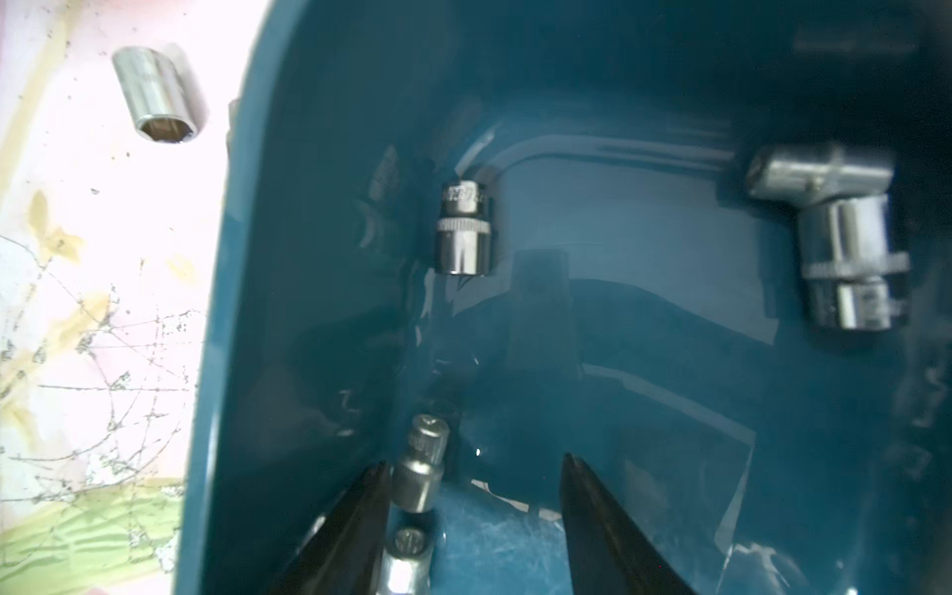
Prompt: What's the left-right and up-down distance between where the gripper is pointing and the box near (309, 258) in metres?
Response: left by 0.03 m / up by 0.06 m

Prompt: Compute the displacement from the fingertips to the ribbed socket near (463, 229) in the end-effector frame. Give it in metres.
Response: left by 0.00 m / up by 0.06 m / forward by 0.03 m

Prompt: What's the spacing between the jaw tips and the small socket near (422, 471) in metres?
Response: 0.02 m

